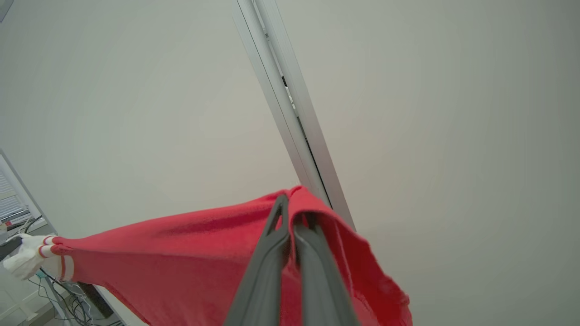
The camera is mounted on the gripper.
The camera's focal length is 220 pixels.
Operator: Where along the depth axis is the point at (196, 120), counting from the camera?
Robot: About 17 in from the camera.
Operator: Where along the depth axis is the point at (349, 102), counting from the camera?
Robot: About 14 in from the camera.
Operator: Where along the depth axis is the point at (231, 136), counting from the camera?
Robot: About 17 in from the camera.
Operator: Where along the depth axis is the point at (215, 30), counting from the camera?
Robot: About 14 in from the camera.
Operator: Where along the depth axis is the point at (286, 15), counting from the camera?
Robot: About 13 in from the camera.
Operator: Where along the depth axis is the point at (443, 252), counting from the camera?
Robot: About 15 in from the camera.
